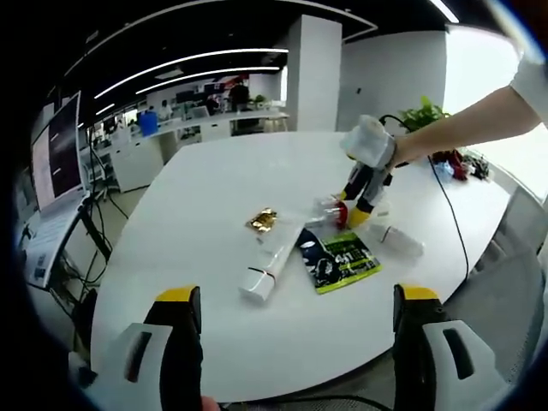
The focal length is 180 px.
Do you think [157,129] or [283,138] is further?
[157,129]

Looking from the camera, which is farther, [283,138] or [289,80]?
[289,80]

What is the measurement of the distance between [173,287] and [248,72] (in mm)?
6298

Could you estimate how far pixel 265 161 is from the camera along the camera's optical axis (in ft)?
2.12

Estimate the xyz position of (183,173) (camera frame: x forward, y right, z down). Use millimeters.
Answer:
(575, -401, -138)

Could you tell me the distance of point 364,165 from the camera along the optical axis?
32.2cm

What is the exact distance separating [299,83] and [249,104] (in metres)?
1.47

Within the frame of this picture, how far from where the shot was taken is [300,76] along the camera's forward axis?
7.032 ft

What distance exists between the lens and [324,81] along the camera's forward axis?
2283 mm

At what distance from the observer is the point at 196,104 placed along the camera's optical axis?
397.4 cm

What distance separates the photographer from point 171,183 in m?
0.51

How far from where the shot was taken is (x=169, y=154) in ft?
7.99

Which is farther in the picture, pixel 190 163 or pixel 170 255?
pixel 190 163

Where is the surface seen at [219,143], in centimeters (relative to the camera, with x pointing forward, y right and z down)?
(91.2, -40.7, -37.8)

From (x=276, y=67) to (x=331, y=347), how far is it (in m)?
6.60

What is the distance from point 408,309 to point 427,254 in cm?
30.3

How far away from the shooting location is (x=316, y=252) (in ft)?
0.96

